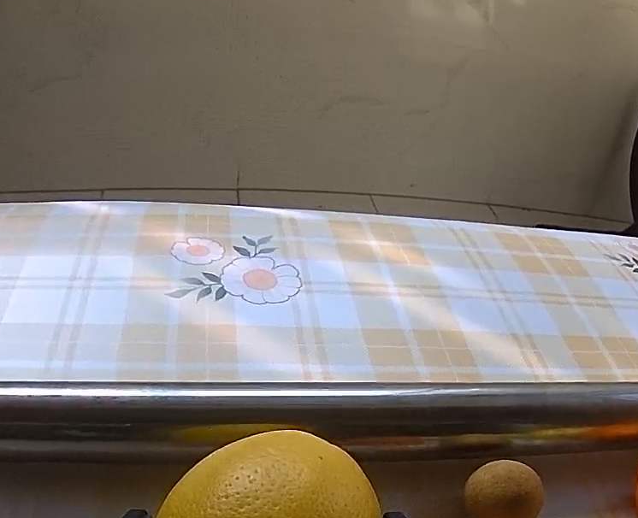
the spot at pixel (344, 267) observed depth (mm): 331
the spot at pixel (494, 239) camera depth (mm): 384
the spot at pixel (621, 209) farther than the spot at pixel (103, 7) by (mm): 431
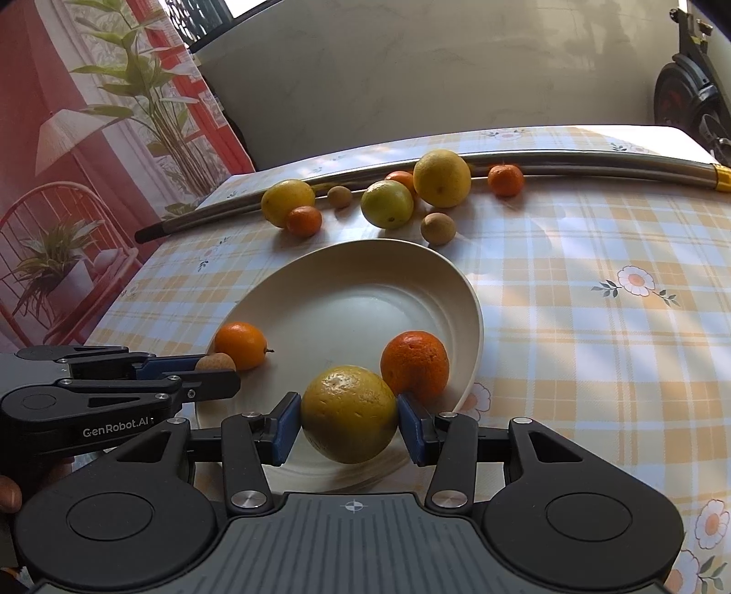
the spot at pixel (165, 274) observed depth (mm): 457
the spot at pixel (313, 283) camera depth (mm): 285
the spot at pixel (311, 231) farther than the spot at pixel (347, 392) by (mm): 230
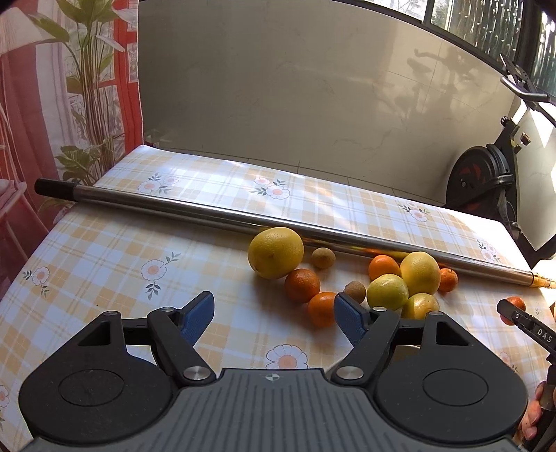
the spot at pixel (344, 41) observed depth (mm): 974
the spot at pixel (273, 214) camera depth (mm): 379
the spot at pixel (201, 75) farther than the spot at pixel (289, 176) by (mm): 712
